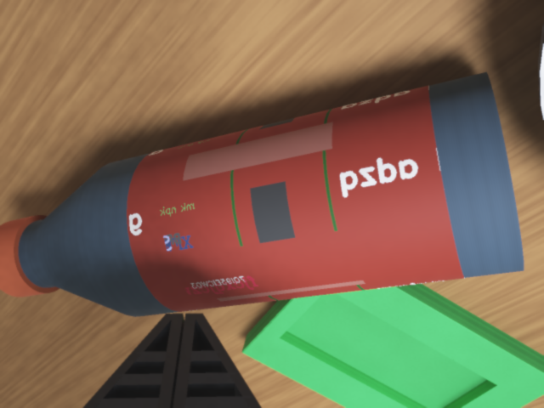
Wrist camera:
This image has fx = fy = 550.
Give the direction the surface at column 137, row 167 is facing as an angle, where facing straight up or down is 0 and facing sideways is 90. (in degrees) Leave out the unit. 86
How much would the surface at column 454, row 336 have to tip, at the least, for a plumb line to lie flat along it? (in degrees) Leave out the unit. 90
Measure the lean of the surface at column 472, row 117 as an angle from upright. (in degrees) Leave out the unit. 26
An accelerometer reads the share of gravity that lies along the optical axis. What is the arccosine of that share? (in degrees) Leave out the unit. 38
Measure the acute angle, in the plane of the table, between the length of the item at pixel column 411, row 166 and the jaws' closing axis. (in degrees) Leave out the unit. 20
